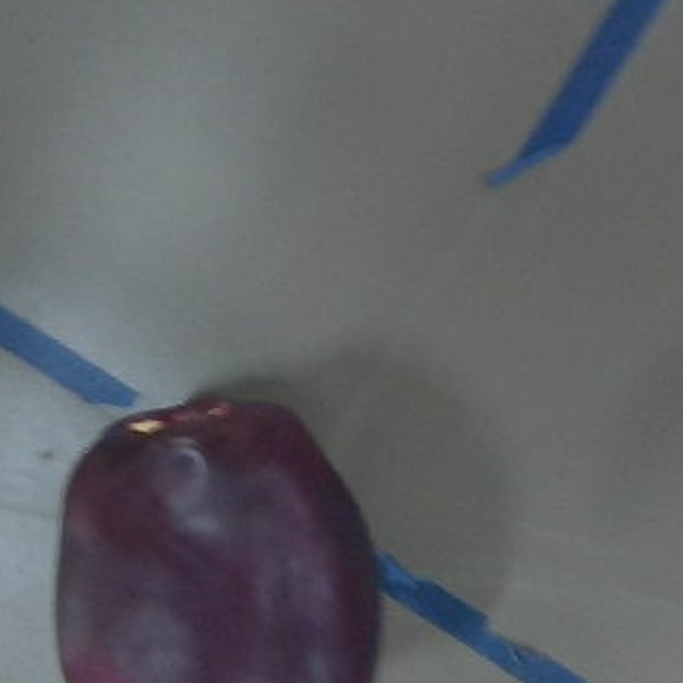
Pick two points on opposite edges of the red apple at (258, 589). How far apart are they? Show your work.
Real span ≈ 7.2 cm
Edge pixels: (59, 589), (376, 589)
Span in pixels = 376 − 59 = 317 px
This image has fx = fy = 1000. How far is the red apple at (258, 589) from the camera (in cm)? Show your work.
Distance from the camera = focal length × real span ÷ span in pixels = 1000 × 7.2 ÷ 317 = 22.7 cm
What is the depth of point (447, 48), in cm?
23.9
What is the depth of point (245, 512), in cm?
21.3
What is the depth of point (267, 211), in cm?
25.2
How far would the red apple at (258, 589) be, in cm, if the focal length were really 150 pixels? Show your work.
Distance from the camera = focal length × real span ÷ span in pixels = 150 × 7.2 ÷ 317 = 3.4 cm
